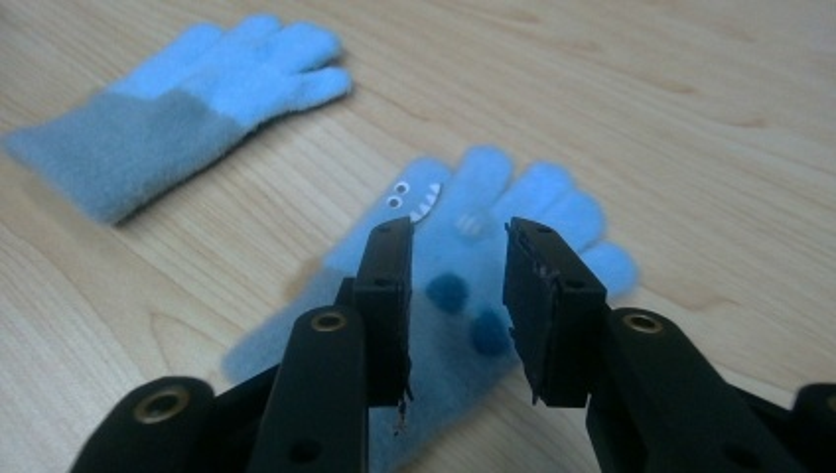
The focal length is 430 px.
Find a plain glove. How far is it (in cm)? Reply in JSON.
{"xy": [178, 109], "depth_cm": 17.0}
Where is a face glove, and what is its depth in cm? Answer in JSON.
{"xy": [464, 286], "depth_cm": 14.6}
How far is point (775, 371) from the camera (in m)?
0.14
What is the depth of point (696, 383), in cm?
5.6
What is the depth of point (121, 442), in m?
0.05
